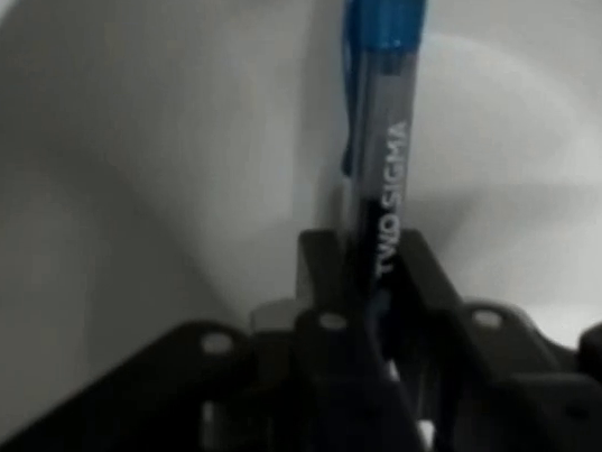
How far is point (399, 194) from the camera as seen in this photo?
0.153 metres

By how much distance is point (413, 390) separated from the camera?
0.146 meters

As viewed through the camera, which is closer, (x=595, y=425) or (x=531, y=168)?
(x=595, y=425)

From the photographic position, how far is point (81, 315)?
0.138 metres

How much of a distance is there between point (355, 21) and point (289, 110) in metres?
0.024

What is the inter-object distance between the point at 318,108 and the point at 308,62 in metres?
0.011

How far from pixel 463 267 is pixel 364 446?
9.6 cm

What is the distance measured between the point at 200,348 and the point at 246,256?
0.183 ft

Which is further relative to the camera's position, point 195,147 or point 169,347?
point 195,147

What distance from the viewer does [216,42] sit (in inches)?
5.53

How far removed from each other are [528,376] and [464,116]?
0.074 m

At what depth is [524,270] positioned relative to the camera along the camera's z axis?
0.185 meters

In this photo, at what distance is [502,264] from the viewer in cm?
18.4

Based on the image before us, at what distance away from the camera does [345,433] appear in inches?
3.74

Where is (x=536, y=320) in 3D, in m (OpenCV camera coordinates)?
(0.051, 0.021, 0.189)

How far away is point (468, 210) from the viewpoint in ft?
0.590

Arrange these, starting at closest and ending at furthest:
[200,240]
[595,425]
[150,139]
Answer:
[595,425] → [150,139] → [200,240]

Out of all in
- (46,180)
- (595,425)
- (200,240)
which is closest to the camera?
(595,425)

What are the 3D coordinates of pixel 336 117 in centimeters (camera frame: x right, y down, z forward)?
(0.7, -2.2, 16.6)

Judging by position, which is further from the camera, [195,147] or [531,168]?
[531,168]

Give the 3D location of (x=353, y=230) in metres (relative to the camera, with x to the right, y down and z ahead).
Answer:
(0.010, 0.001, 0.157)

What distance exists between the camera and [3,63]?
0.098m

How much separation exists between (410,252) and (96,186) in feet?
0.197
